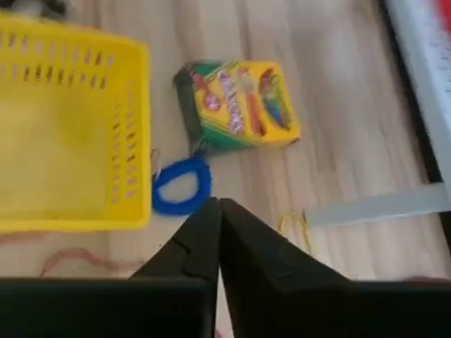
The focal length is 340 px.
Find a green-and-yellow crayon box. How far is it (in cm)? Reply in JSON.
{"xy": [239, 115], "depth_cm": 26.9}
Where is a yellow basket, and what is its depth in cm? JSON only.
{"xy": [5, 110], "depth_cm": 22.0}
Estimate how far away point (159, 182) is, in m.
0.245
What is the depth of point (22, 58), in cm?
21.4
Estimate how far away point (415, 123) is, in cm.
42.2
